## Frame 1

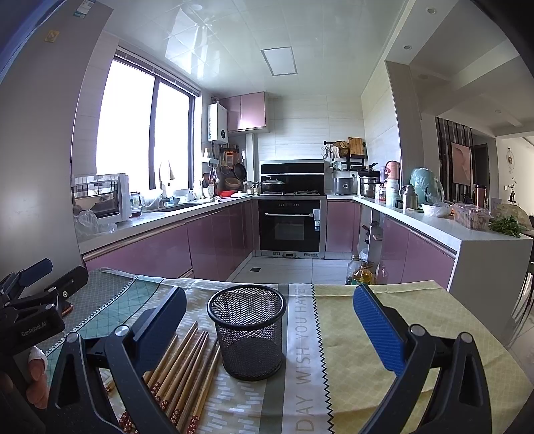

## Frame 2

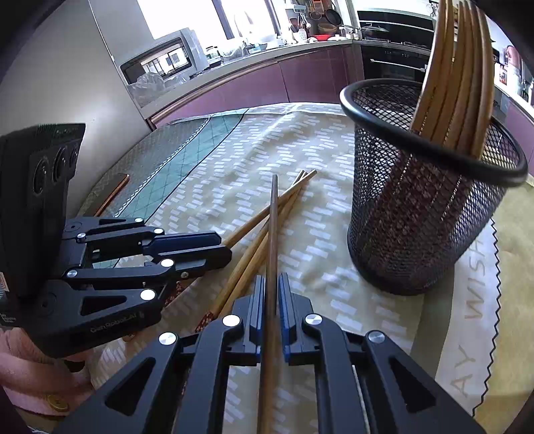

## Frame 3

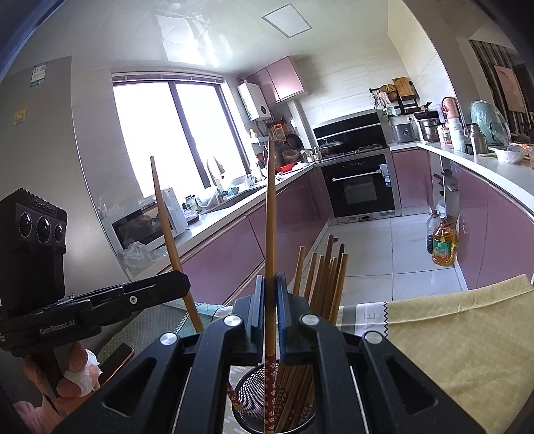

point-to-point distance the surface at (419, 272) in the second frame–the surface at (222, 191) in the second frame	0.2 m
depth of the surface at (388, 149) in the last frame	1.7 m
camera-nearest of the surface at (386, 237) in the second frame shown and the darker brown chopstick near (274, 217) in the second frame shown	the surface at (386, 237) in the second frame shown
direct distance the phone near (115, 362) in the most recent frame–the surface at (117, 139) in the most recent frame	1.4 m
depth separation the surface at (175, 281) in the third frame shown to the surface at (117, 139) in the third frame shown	0.9 m
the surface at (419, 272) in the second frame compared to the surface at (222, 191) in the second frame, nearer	the surface at (419, 272) in the second frame
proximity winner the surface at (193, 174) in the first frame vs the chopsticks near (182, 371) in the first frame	the chopsticks near (182, 371) in the first frame
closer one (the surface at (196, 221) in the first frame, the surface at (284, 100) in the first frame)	the surface at (196, 221) in the first frame
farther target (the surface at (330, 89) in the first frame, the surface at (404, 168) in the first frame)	the surface at (330, 89) in the first frame
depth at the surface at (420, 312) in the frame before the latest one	0.1 m
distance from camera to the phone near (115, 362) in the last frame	0.3 m
